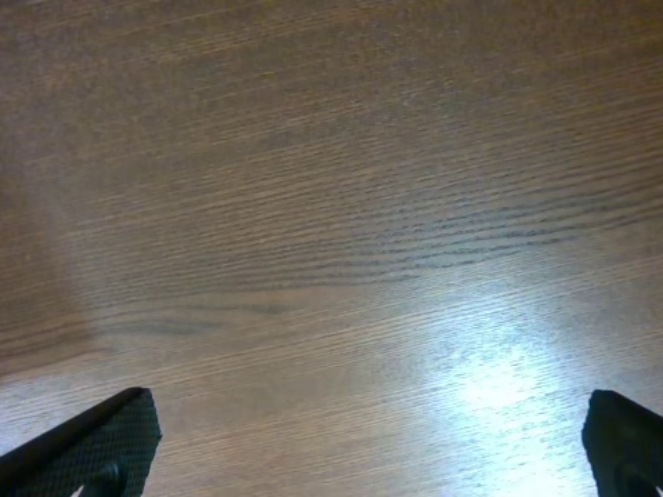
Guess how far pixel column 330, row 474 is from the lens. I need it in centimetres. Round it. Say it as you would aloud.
Twenty-nine centimetres.

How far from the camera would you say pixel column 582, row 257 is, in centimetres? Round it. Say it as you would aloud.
Twenty-four centimetres.

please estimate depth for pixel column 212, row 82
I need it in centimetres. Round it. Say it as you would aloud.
Twenty-one centimetres.

